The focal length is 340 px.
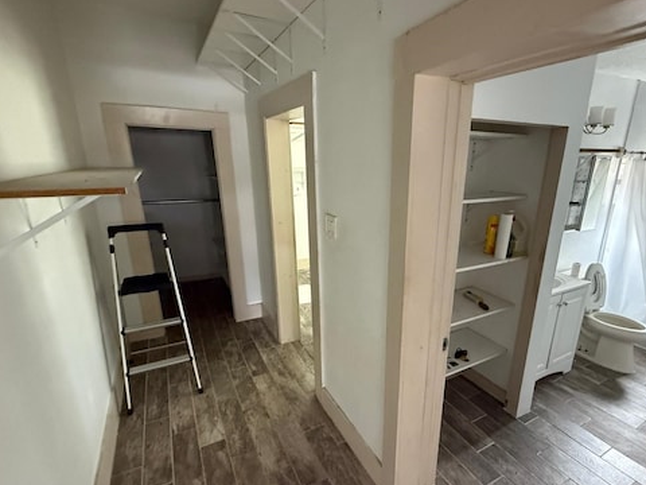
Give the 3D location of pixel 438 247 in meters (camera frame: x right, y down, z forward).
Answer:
(0.44, 0.02, 1.24)

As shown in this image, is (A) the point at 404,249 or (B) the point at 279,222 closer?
(A) the point at 404,249

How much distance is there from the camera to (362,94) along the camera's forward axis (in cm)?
140

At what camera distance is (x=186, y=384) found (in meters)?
2.56

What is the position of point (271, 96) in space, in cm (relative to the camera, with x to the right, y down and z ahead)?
(-31, -94, 241)

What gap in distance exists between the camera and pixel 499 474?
1618 mm

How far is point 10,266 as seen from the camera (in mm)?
1263

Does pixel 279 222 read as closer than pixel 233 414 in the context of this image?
No

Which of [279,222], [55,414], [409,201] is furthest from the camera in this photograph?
[279,222]

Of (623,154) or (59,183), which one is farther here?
(623,154)

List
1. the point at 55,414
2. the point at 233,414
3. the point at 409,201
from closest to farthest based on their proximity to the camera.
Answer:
the point at 409,201 → the point at 55,414 → the point at 233,414

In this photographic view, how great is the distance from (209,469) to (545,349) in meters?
2.30

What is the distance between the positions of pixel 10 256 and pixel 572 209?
3.60 meters

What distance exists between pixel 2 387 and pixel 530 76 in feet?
7.39

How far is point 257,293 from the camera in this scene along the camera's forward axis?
3.56 metres

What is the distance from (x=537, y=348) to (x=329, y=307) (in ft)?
4.40

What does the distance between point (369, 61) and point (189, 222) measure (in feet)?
12.8

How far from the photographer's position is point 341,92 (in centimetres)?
156

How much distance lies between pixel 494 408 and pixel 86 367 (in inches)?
95.4

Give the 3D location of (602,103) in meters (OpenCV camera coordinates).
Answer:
(2.41, -1.19, 2.77)

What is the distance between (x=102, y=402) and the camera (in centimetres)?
209

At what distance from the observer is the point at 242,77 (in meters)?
3.11

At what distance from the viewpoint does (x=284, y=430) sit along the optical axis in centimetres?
205
